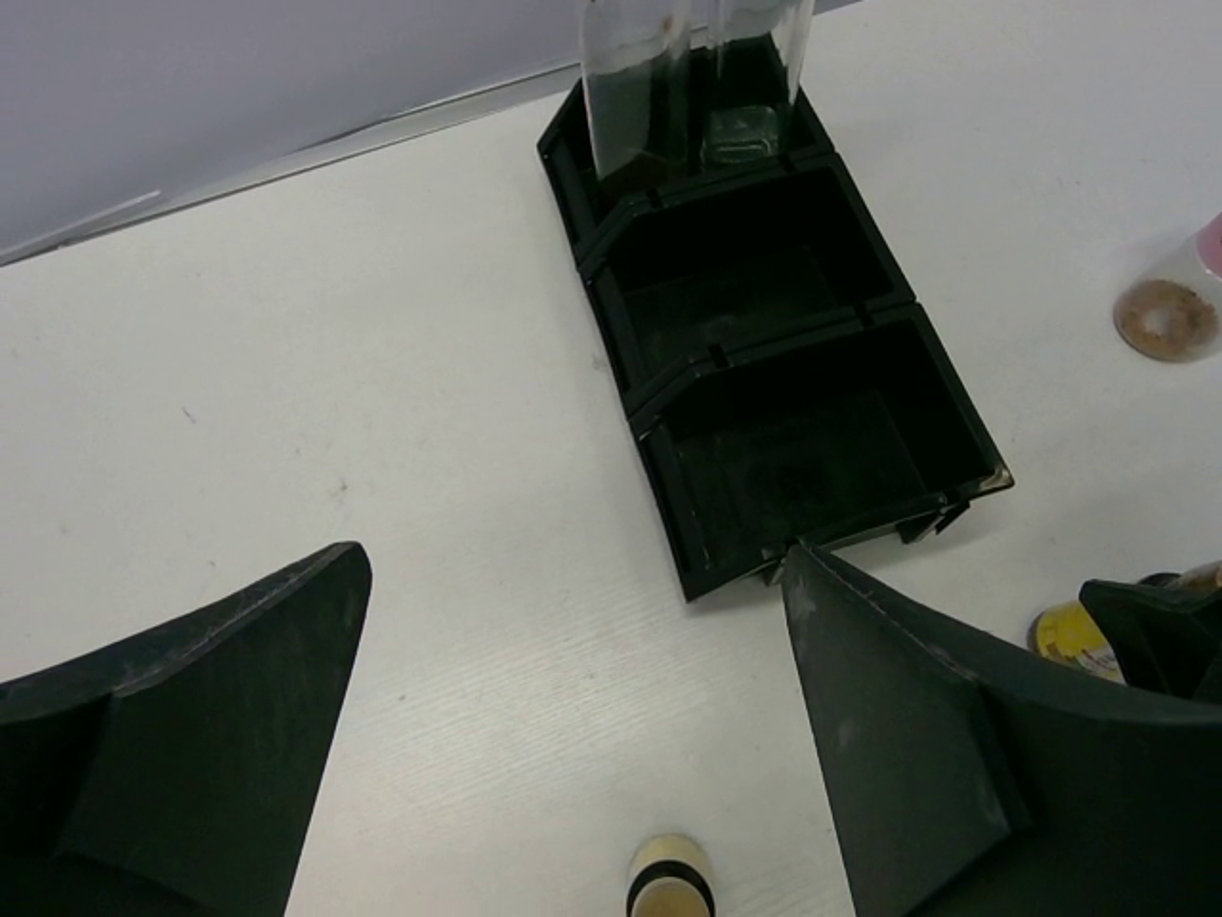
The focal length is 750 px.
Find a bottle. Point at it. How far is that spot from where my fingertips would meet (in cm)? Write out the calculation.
Where the fingertips would meet: at (575, 555), depth ≈ 14.9 cm
Bottle: at (634, 39), depth ≈ 39.7 cm
Ahead = object depth − fingertip depth = 39.7 − 14.9 = 24.8 cm
Right of the fingertips ≈ 2.3 cm
Down from the fingertips ≈ -24.8 cm
Straight-line distance = √(ahead² + right² + down²) = √(24.8² + 2.3² + (-24.8)²) = 35.1 cm
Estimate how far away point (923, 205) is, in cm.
54.9
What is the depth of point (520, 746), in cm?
42.5
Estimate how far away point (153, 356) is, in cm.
54.5
